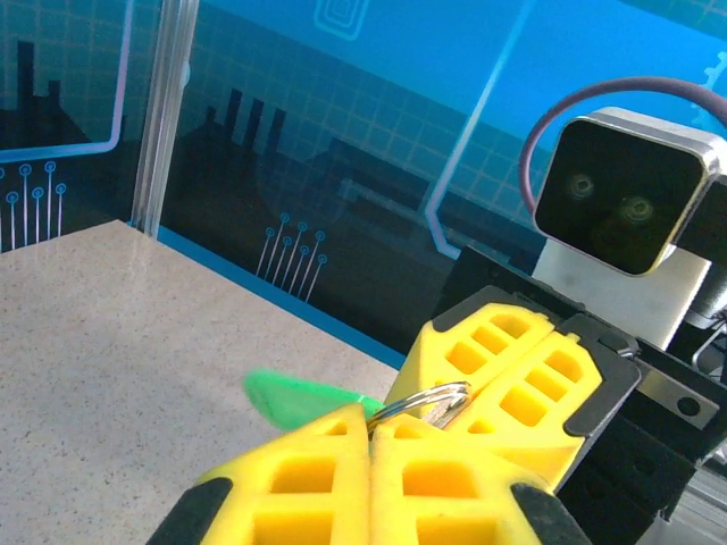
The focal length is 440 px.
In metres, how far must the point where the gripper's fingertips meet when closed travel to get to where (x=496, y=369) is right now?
0.042

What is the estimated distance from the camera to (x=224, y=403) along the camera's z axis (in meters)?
0.556

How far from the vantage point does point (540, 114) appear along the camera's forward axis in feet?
1.984

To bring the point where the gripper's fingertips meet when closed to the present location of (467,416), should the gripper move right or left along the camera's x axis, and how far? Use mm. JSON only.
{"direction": "right", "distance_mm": 23}

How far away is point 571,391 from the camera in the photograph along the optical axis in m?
0.114

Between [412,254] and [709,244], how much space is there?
60.8cm

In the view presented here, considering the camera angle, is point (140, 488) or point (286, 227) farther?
point (286, 227)

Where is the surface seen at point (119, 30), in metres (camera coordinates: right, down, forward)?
(-0.361, -0.358, 0.647)

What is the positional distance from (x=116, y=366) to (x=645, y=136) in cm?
59.1

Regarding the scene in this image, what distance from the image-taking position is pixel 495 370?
0.382 feet

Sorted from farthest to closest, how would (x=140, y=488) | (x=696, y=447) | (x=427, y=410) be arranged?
1. (x=140, y=488)
2. (x=696, y=447)
3. (x=427, y=410)

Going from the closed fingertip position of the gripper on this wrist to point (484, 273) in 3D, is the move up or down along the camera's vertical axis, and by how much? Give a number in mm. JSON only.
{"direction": "up", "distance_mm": 34}

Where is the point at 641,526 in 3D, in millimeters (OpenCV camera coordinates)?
(88, 80, 138)

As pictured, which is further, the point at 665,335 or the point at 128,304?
the point at 128,304

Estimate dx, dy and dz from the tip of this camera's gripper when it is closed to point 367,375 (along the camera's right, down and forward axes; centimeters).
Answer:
(0.5, 13.0, 61.2)

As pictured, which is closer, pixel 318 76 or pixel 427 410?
pixel 427 410

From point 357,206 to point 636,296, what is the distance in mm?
605

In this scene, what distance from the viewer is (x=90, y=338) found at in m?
0.564

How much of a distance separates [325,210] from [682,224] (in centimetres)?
65.8

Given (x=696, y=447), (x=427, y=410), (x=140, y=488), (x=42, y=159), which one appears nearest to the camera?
(x=427, y=410)

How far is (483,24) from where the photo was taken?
1.937 feet

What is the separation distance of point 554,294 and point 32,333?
61.4 cm

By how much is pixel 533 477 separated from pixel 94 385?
568 millimetres

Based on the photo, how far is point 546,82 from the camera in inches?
23.21

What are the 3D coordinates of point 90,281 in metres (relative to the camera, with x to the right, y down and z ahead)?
(-0.408, 0.014, 0.654)

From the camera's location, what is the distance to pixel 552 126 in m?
0.605

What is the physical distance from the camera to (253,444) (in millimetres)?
520
